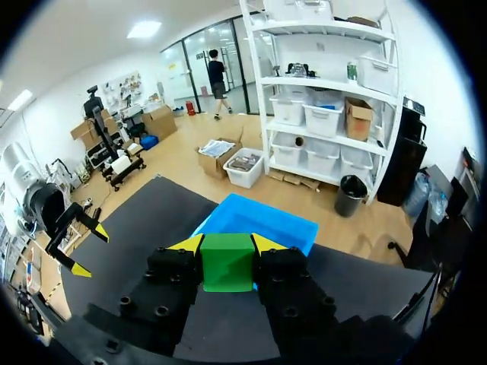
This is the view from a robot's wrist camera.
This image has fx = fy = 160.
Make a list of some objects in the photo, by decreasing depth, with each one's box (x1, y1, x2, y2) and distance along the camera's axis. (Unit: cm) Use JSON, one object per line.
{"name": "red fire extinguisher", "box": [186, 101, 196, 116], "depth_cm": 375.5}
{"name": "cardboard box", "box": [142, 106, 177, 141], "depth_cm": 275.8}
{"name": "cardboard box", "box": [196, 138, 243, 179], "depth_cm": 167.1}
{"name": "white plastic bin", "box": [223, 148, 264, 189], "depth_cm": 151.7}
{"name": "white plastic bin", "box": [271, 132, 302, 167], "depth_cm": 139.4}
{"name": "white plastic bin", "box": [306, 138, 340, 176], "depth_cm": 118.3}
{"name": "white plastic bin", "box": [269, 91, 309, 125], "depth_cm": 116.0}
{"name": "black trash can", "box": [334, 175, 368, 217], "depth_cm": 104.9}
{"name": "white plastic bin", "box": [341, 146, 373, 185], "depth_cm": 103.0}
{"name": "white storage shelf", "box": [266, 119, 387, 156], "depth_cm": 99.3}
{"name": "white plastic bin", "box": [304, 100, 345, 137], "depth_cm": 97.7}
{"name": "cardboard box", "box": [345, 98, 373, 141], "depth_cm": 77.8}
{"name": "white storage shelf", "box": [260, 77, 398, 106], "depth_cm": 74.3}
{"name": "blue plastic bin", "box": [193, 194, 319, 256], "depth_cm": 42.7}

